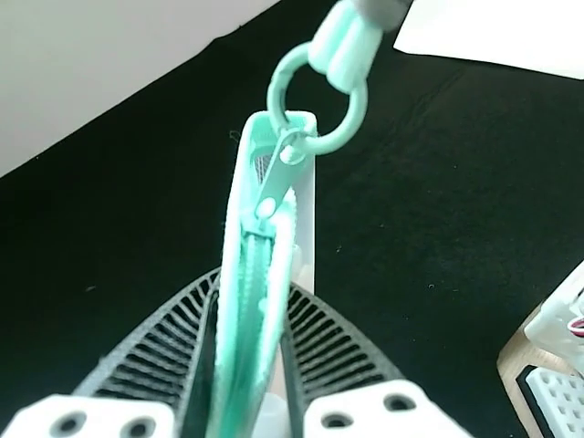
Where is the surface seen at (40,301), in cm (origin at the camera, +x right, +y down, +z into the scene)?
(-27.2, 8.9, 44.8)

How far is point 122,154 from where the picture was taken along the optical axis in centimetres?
51.7

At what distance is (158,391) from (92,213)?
45.2cm

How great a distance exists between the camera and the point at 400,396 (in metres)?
0.080

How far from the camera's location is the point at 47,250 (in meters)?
0.470

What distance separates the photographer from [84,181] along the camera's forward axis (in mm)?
506

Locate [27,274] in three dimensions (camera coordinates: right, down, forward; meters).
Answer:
(-0.294, 0.061, 0.460)

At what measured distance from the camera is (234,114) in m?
0.530

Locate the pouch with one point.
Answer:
(260,265)

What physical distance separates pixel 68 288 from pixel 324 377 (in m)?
0.443

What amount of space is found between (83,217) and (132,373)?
0.448 meters

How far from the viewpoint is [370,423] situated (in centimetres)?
7.3

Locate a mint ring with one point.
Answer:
(319, 109)

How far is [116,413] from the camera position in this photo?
73 mm

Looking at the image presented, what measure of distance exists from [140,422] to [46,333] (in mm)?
439

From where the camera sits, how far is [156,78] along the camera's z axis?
0.564 meters
